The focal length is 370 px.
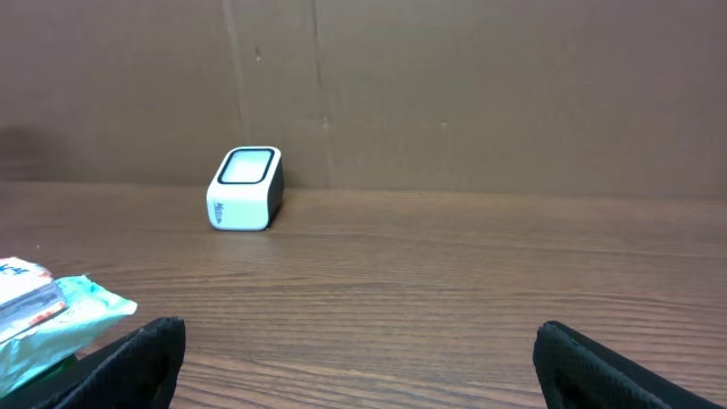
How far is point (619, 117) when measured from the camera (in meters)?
0.531

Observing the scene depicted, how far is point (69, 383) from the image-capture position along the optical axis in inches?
2.42

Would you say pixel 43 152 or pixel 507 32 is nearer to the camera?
pixel 507 32

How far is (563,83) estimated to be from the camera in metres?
0.525

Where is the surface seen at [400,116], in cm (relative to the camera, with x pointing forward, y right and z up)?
(58.6, 6.4, 13.7)

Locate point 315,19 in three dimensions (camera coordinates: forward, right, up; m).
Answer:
(0.548, -0.067, 0.273)

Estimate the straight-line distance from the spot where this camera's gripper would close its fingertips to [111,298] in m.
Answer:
0.222

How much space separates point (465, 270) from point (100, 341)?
0.377 meters

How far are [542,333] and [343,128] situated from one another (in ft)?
1.793

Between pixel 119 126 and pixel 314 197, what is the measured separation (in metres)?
0.399

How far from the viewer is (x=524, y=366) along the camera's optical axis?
30.2 cm

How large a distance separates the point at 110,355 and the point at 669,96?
67.4 centimetres

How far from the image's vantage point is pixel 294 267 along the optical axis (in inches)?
17.46

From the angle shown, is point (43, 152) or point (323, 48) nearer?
point (323, 48)

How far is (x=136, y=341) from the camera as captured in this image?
0.078 metres

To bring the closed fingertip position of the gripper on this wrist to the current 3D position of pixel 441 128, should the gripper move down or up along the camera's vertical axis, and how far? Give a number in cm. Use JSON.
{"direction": "up", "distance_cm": 15.2}

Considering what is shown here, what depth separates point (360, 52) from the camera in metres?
0.556

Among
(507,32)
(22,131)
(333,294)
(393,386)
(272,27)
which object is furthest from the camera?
(22,131)

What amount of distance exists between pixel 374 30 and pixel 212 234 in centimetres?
37.7

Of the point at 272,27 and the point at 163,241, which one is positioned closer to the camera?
the point at 163,241

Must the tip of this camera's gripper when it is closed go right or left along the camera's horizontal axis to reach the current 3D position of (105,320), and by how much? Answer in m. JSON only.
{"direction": "left", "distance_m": 0.158}

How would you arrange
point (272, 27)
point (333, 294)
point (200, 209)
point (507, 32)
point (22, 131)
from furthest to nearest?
1. point (22, 131)
2. point (200, 209)
3. point (272, 27)
4. point (507, 32)
5. point (333, 294)

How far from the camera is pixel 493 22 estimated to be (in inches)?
20.00

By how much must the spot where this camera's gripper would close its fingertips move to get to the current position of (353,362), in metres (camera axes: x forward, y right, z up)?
(0.217, -0.005, -0.101)

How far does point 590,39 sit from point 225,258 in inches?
22.27

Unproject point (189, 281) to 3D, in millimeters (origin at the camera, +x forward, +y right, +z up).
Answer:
(425, -198, -91)

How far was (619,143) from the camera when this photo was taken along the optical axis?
1.789ft
